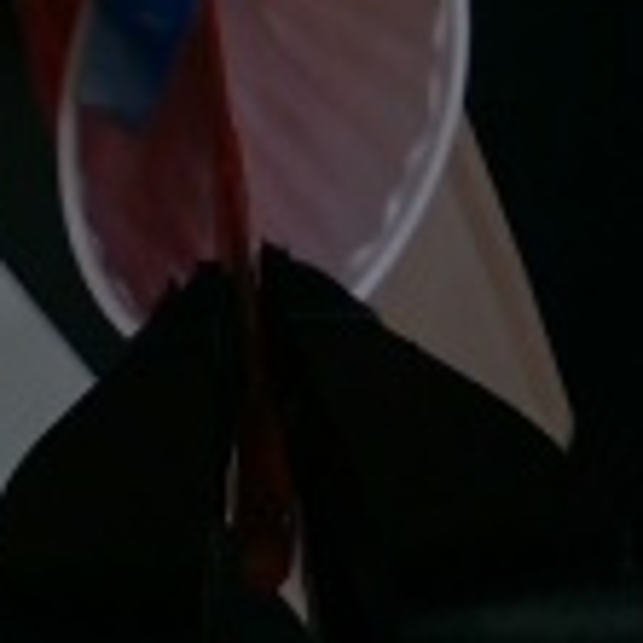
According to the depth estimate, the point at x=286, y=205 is 25.2 centimetres from the camera.
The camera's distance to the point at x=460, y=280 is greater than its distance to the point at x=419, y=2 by 18.7 centimetres.
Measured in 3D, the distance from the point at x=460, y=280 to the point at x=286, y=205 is 16.9 centimetres.
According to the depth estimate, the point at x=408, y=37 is 22.5 centimetres from the camera.
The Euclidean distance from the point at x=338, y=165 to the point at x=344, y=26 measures 2.8 centimetres.
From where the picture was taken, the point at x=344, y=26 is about 23.9 centimetres away.
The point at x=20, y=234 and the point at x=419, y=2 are 14.8 centimetres apart.
